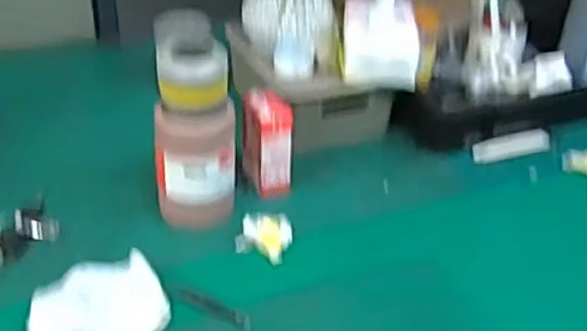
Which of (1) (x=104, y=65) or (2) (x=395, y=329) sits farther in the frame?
(1) (x=104, y=65)

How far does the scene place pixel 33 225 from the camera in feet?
2.571

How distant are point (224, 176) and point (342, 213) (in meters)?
0.151

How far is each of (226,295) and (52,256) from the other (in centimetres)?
19.7

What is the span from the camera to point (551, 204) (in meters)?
0.904

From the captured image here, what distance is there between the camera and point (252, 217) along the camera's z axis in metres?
0.808

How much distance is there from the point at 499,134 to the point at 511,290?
27.8 cm

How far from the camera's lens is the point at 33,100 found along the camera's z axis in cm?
116.0

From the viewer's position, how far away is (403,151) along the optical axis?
972 millimetres

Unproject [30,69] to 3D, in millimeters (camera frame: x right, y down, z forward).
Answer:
(-445, -162, 1195)

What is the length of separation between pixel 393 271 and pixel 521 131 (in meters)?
0.358

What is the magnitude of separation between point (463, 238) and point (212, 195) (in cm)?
29.3

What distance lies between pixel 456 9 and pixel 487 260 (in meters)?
0.454

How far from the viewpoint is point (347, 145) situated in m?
0.973

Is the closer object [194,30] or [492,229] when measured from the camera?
[492,229]

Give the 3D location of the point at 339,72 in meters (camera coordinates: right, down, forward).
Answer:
(0.060, -0.122, 0.961)

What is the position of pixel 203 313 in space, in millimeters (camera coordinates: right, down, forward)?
(-88, 144, 699)

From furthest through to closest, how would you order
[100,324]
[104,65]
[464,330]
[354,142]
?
[104,65] → [354,142] → [464,330] → [100,324]

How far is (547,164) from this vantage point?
961 mm

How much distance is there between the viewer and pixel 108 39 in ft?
4.168

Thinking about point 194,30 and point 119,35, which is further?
point 119,35

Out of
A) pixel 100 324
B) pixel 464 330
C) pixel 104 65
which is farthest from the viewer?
pixel 104 65

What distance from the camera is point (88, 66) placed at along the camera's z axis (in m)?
1.241
